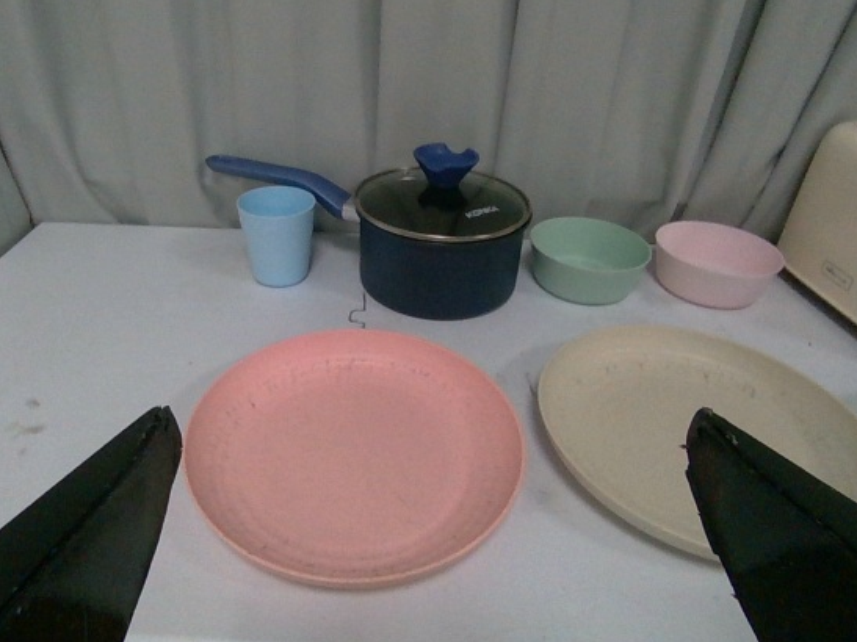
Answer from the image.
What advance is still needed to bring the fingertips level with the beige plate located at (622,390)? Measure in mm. 309 mm from the fingertips.
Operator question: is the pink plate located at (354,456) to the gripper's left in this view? yes
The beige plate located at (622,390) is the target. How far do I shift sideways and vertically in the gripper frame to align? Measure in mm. Shift 198 mm to the right and 254 mm down.
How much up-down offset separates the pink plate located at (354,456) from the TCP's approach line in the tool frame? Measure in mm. 254 mm down relative to the gripper axis.
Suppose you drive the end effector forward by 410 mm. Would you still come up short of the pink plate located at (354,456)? no
